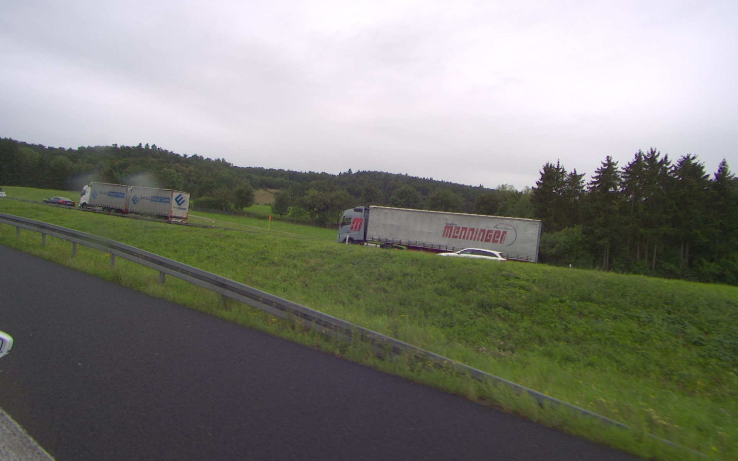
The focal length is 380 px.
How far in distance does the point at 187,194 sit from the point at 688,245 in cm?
6811

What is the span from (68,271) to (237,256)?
4792mm

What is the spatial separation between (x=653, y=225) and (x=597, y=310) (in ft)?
171

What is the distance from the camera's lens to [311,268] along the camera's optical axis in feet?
37.1

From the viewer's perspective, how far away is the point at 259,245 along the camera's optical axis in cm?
1392

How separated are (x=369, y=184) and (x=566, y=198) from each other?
3666cm

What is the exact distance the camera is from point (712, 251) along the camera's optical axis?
52393mm

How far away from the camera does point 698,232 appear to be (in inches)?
1877

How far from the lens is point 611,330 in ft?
24.1

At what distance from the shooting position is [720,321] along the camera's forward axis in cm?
744

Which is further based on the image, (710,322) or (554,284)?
(554,284)

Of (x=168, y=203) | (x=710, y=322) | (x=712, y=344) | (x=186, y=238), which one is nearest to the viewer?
(x=712, y=344)

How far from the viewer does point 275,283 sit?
1015cm

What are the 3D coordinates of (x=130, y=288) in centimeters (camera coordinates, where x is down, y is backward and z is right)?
(108, -737, -461)

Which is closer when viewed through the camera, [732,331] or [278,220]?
[732,331]

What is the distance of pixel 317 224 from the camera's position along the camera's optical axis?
79.8m

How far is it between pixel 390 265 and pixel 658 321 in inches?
253

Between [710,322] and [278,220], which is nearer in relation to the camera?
[710,322]

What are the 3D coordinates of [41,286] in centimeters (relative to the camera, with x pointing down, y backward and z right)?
(92, -653, -559)

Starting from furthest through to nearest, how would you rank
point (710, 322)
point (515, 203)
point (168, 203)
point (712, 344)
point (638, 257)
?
point (515, 203)
point (638, 257)
point (168, 203)
point (710, 322)
point (712, 344)

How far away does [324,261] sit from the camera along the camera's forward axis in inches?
472

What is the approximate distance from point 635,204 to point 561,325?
53.3m

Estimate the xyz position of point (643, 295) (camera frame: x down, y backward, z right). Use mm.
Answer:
(1420, -8569, 6224)
